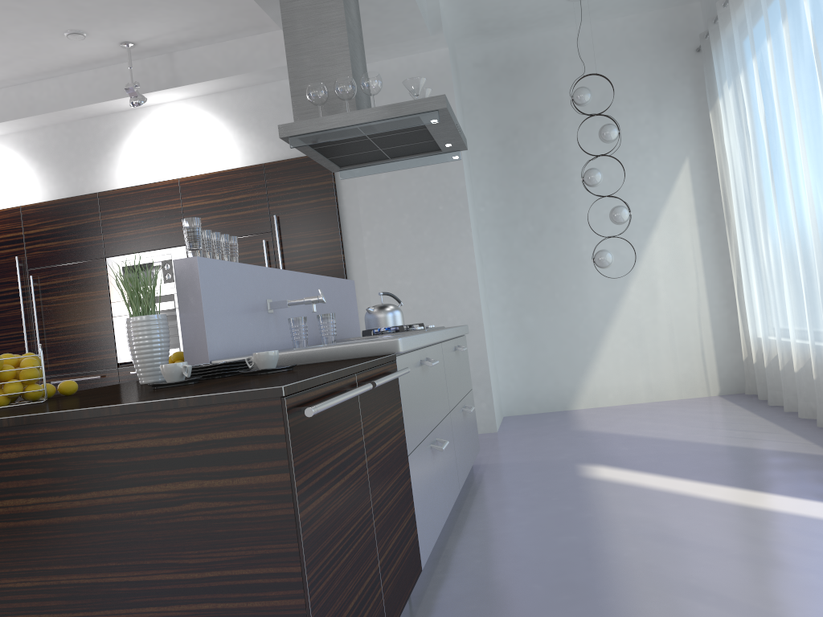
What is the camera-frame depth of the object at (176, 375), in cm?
211.1
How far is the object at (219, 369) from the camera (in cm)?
237.3
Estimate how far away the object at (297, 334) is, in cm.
268.9
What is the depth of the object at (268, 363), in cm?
219.7
